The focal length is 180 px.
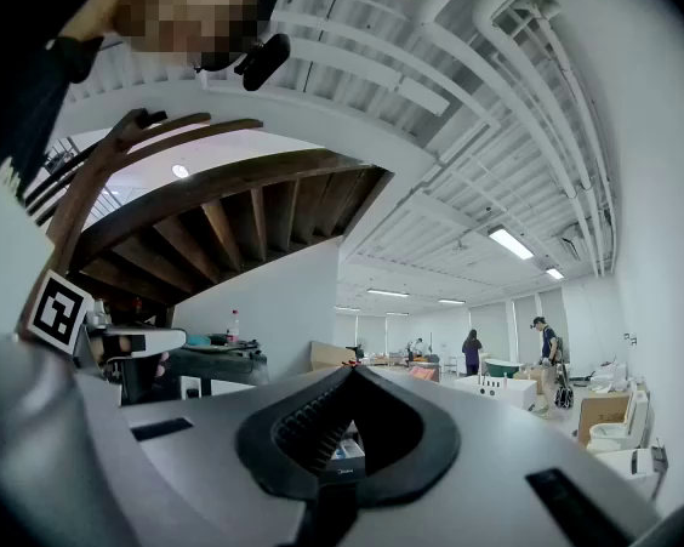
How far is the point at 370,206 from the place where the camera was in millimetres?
1645

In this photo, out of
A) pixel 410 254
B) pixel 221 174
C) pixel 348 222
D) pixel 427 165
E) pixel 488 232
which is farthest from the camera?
pixel 410 254

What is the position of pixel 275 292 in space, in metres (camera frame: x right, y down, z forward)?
(-0.730, 0.212, 1.970)

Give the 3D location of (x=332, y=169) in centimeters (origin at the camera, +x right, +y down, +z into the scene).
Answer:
(-6.4, -65.4, 106.7)

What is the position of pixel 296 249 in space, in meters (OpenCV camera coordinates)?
(-0.533, -0.284, 2.119)

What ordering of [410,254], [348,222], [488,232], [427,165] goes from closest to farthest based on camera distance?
[427,165] < [488,232] < [348,222] < [410,254]

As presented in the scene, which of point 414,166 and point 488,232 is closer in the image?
point 414,166

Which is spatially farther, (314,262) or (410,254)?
(410,254)

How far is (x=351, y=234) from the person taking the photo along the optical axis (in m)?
2.156

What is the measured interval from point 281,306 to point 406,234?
190.3 cm

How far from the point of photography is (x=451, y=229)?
222.2 cm

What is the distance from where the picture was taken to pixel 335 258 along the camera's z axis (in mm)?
2383

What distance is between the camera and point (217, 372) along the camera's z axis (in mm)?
582

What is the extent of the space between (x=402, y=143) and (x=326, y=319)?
1.875 m

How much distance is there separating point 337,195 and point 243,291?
1366mm

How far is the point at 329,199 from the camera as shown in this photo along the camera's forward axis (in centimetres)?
163.2

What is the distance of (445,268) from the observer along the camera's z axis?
350.1cm

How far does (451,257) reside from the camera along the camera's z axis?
3.000 meters

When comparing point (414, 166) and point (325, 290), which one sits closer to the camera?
point (414, 166)

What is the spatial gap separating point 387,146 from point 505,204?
162.4 centimetres

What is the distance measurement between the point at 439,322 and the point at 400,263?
10.061ft

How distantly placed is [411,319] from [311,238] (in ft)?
16.345

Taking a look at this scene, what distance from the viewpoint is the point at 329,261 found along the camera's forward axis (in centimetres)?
233.4
